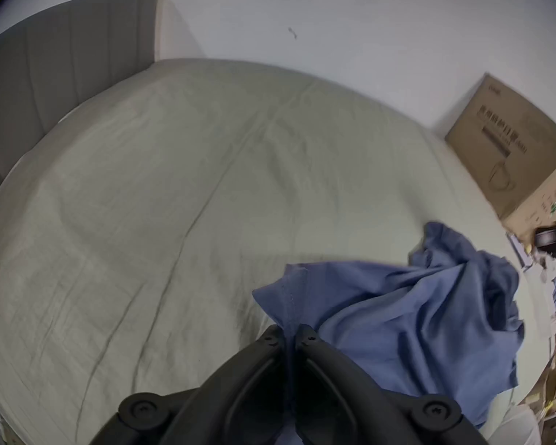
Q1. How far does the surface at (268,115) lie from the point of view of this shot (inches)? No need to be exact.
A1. It's about 15 inches away.

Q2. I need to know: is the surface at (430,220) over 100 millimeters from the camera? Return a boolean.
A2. True

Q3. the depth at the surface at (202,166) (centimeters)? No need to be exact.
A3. Maybe 26 centimeters.

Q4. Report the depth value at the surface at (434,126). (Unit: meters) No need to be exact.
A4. Roughly 0.82 meters from the viewpoint.

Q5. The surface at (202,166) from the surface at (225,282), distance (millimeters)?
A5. 159 millimeters or so.

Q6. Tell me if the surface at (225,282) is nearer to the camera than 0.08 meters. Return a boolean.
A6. False

